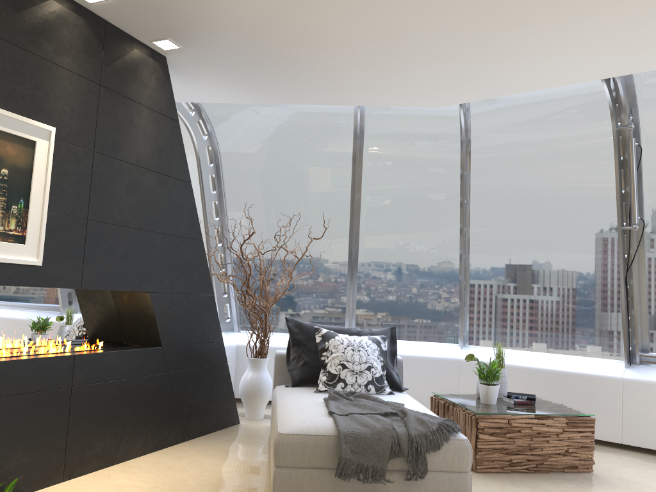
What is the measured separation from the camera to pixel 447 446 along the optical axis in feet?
10.8

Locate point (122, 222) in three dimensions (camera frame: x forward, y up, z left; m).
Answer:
(3.83, 0.16, 1.39)

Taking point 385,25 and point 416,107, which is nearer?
point 385,25

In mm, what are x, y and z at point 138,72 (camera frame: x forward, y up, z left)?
(3947, 1204, 1320)

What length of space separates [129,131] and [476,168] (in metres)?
3.64

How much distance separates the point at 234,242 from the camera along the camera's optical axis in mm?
6514

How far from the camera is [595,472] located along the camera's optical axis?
13.9 feet

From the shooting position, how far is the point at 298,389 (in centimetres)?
450

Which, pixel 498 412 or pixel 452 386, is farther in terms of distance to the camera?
pixel 452 386

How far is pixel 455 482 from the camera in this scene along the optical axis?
327 cm

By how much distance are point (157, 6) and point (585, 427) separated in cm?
417

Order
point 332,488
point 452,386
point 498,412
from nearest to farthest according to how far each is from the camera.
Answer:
point 332,488, point 498,412, point 452,386

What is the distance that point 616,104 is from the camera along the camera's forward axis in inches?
193

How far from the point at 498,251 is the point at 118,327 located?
12.7 feet

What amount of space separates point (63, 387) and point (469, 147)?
443 cm

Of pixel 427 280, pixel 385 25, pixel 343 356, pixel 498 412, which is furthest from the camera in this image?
pixel 427 280

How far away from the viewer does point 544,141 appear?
5.56 m

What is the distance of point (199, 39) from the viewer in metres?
3.89

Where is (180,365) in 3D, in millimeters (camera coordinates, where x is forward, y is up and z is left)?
(4405, -926, 1145)

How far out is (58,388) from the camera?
133 inches

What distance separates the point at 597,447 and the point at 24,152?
504 centimetres

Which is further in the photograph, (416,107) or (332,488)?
(416,107)

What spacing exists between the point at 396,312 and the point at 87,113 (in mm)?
4054
